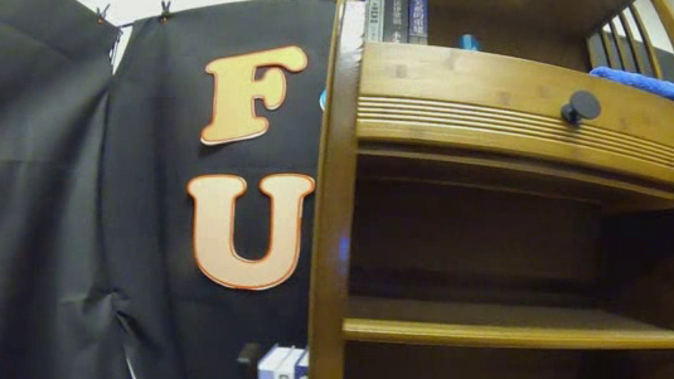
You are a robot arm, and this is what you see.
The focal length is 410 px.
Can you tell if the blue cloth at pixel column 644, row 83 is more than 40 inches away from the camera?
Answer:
nope
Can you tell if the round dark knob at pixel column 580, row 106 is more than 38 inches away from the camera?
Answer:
nope
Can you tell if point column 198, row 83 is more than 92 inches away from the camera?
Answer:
nope
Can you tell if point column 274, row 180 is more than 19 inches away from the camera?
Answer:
yep
